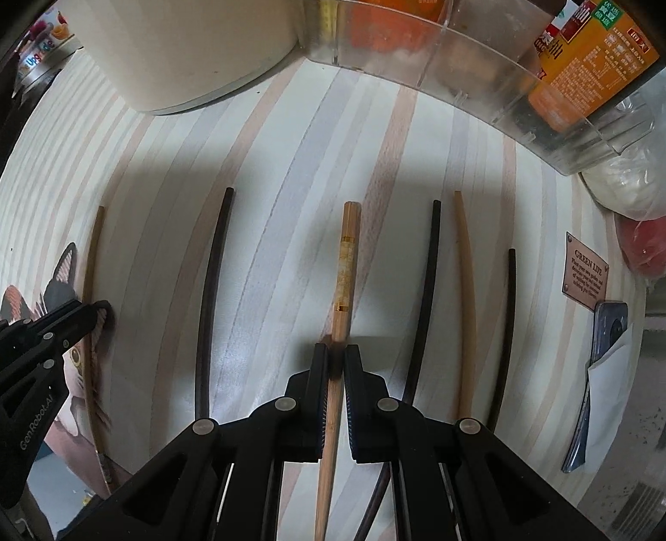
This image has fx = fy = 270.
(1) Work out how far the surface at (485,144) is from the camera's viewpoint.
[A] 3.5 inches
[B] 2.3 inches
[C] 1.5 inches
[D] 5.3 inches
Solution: D
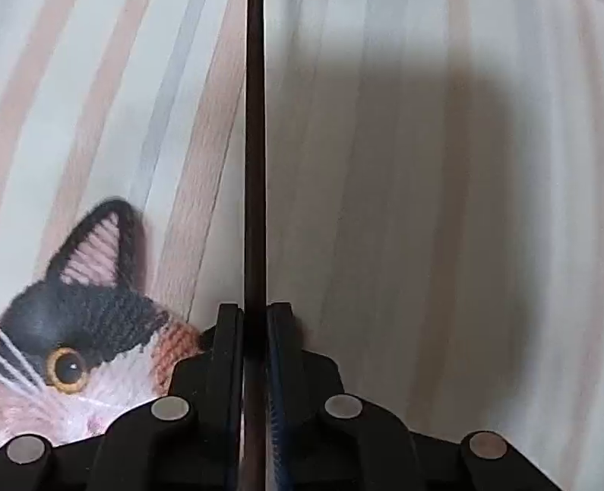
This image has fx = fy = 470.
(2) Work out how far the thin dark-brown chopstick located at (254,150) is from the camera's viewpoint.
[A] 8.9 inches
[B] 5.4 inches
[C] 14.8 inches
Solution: B
